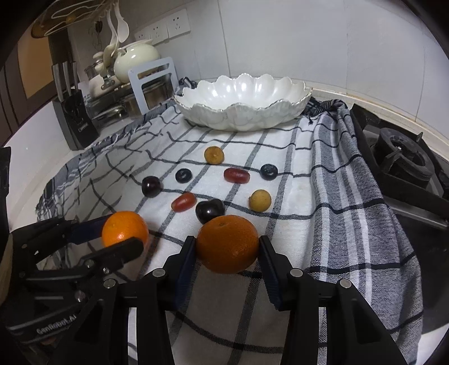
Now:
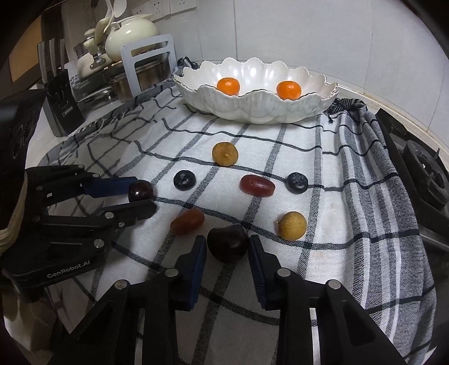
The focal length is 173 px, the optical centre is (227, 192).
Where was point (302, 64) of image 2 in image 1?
[287, 74]
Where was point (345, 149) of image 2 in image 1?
[316, 142]
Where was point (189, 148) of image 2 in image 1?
[188, 154]
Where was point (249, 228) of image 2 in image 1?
[229, 205]
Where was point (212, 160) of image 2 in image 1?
[205, 161]
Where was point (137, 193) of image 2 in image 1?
[148, 185]
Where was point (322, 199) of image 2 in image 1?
[289, 182]
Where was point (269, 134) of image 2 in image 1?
[252, 138]
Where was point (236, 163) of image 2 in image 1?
[223, 162]
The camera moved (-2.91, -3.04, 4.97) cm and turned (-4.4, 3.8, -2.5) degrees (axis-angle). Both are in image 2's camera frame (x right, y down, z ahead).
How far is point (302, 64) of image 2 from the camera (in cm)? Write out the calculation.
Same point in image 1: (287, 74)
Lens distortion: too large to triangulate
Estimated depth ≈ 30.3 cm
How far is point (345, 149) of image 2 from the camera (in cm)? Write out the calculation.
Same point in image 1: (316, 142)
Lens distortion: too large to triangulate
Estimated depth ≈ 17.5 cm
